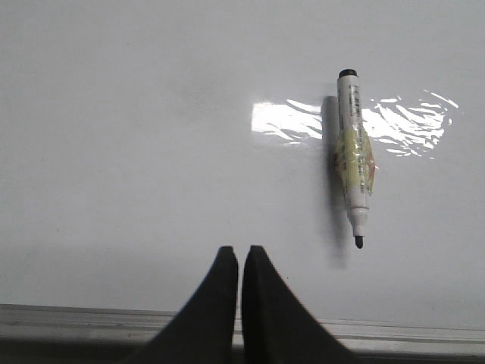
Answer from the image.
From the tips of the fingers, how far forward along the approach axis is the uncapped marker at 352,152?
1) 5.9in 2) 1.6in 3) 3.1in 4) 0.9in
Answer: 1
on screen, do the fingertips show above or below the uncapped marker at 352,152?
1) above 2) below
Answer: 2
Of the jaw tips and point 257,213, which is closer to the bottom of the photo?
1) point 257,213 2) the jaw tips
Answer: 2
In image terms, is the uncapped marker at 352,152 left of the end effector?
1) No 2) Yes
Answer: 1
